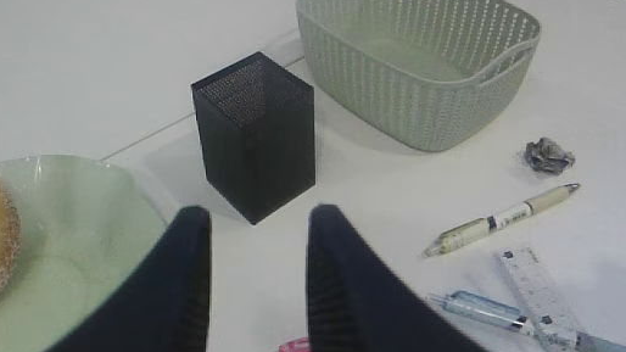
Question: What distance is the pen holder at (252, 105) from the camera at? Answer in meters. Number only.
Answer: 0.527

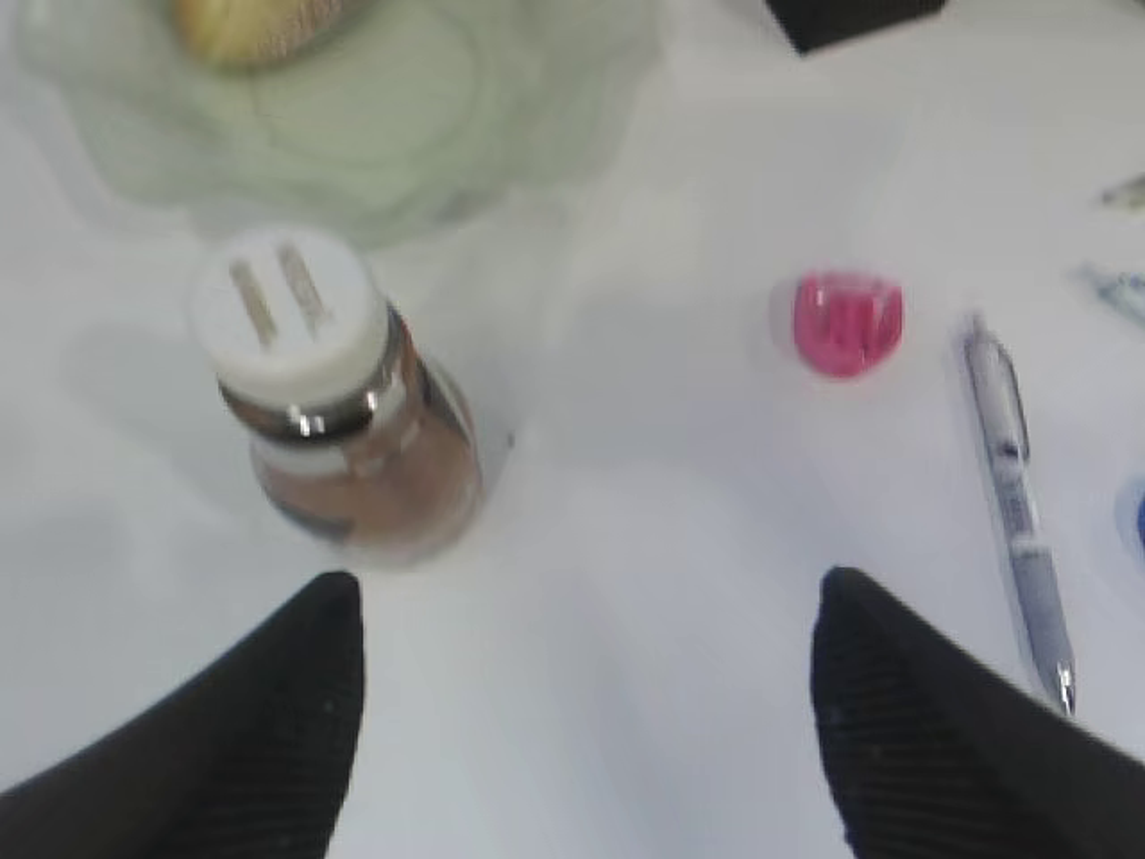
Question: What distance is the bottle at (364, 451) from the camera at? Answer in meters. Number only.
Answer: 0.189

